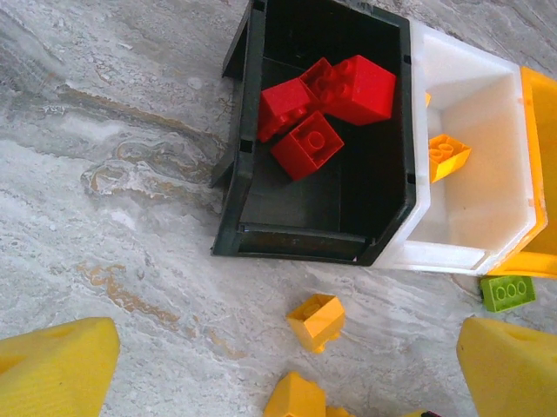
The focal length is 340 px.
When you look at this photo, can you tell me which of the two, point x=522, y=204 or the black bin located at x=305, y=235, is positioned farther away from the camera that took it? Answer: point x=522, y=204
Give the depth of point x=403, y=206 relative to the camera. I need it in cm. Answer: 22.1 cm
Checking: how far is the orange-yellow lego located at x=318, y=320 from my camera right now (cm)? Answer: 23.3 cm
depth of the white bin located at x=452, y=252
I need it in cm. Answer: 27.4 cm
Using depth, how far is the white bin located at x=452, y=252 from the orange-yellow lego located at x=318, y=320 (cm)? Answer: 12.7 cm
